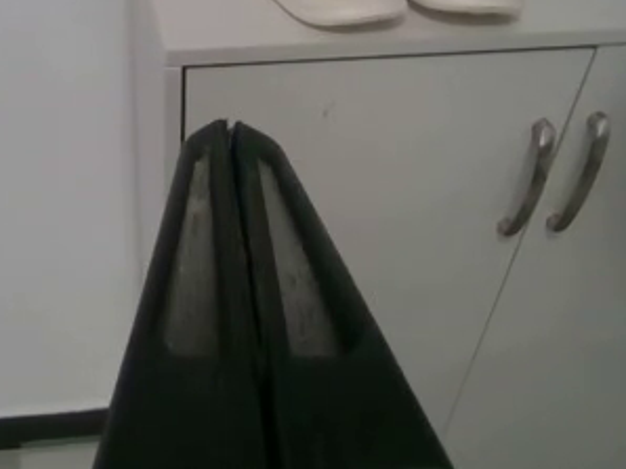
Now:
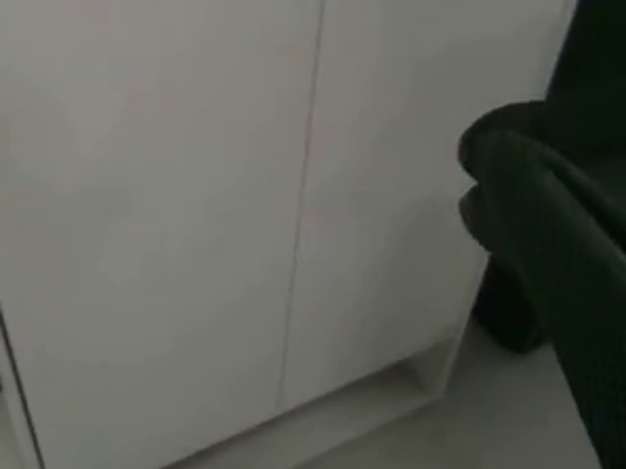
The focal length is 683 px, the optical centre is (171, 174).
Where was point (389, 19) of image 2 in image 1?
[578, 263]
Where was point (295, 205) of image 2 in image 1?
[450, 383]
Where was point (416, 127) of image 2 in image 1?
[585, 342]
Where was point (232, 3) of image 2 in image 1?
[434, 242]
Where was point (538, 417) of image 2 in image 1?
out of view
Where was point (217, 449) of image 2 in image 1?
out of view
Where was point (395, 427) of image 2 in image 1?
out of view
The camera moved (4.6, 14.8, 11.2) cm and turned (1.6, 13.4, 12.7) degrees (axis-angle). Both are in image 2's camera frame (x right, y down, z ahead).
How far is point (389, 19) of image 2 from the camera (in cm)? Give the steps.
In image 1: (578, 263)
Lens distortion: small
Without the rotation = (578, 263) rotated by (-1.6, -13.4, -12.7) degrees = (397, 206)
Disparity in y = 206 − 19 = 187 px
Pixels from centre = 206 − 174 = 32 px
Depth = (focal length × move down − pixels from centre × move ahead) / disparity = (683 × 14.8 − 32 × 11.2) / 187 = (10108.4 − 358.4) / 187 = 9750 / 187 = 52.1 cm
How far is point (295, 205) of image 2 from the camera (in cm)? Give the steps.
In image 1: (450, 383)
Lens distortion: small
Without the rotation = (450, 383) rotated by (-1.6, -13.4, -12.7) degrees = (317, 343)
Disparity in y = 343 − 205 = 138 px
Pixels from centre = 343 − 174 = 169 px
Depth = (focal length × move down − pixels from centre × move ahead) / disparity = (683 × 14.8 − 169 × 11.2) / 138 = (10108.4 − 1892.8) / 138 = 8215.6 / 138 = 59.5 cm
